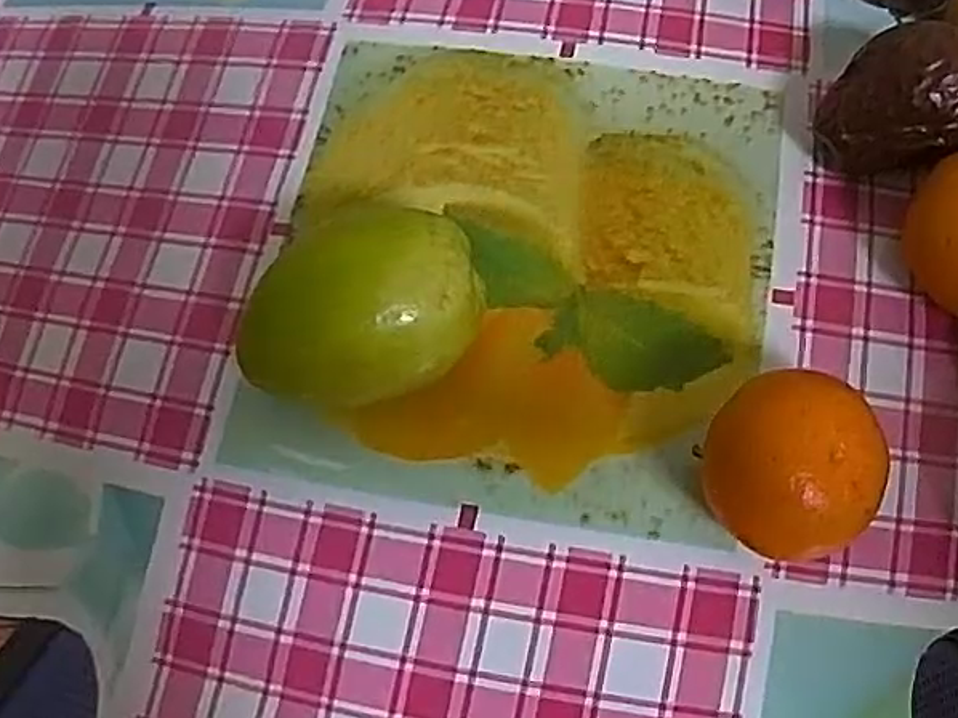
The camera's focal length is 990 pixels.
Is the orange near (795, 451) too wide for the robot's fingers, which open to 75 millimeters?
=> no
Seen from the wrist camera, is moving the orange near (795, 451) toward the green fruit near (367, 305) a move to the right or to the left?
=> left
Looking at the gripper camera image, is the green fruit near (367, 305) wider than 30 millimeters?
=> yes
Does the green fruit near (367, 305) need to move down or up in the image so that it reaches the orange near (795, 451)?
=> down
